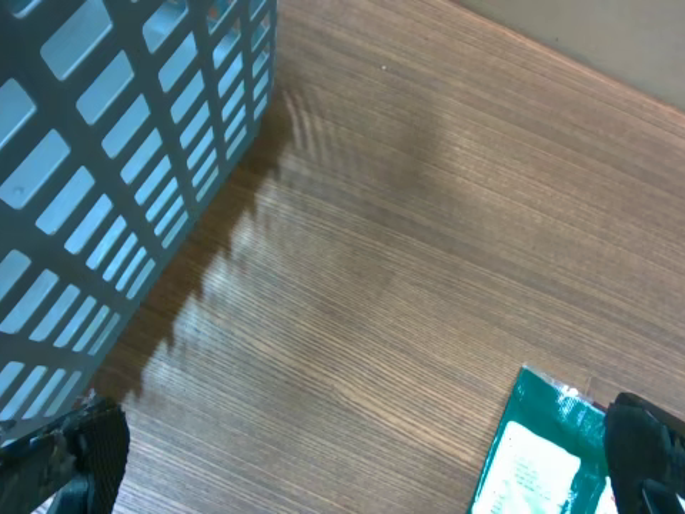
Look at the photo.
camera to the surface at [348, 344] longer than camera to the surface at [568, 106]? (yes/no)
no
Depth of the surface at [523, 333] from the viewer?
13.3 inches
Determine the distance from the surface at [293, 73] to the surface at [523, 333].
11.4 inches
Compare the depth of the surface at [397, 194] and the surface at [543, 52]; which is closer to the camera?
the surface at [397, 194]
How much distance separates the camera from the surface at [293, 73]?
16.0 inches
